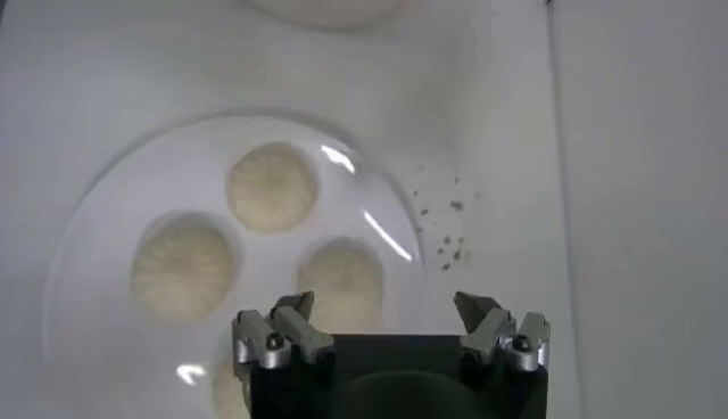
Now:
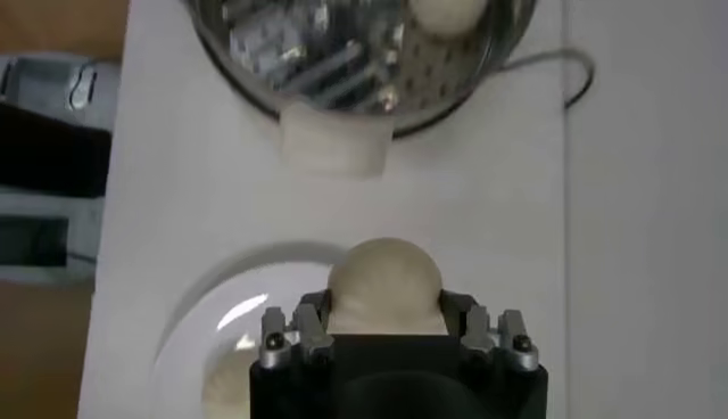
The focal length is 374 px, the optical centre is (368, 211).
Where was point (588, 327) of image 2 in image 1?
[622, 189]
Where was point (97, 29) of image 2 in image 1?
out of view
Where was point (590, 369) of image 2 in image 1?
[629, 236]
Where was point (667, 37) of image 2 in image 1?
out of view
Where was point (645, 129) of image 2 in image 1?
out of view
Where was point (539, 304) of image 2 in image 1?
[561, 176]
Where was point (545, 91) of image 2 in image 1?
out of view
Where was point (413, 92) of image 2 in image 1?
out of view
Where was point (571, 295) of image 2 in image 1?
[596, 165]
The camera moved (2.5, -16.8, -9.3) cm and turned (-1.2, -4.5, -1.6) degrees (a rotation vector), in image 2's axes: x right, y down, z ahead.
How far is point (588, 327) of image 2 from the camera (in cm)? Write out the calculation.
In image 1: (622, 189)
Lens distortion: small
Corrected for the turn = (622, 189) rotated by (1.2, 4.5, 1.6) degrees = (668, 188)
Parallax in y = 188 − 327 = -139 px
Pixels from centre = 188 − 211 = -23 px
Depth = (focal length × move down − pixels from centre × move ahead) / parallax = (374 × (-16.8) − (-23) × (-9.3)) / (-139) = (-6283.2 − 213.9) / (-139) = -6497.1 / (-139) = 46.7 cm
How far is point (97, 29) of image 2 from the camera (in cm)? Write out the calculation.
In image 1: out of view, so can't triangulate
Depth ≈ 117.1 cm
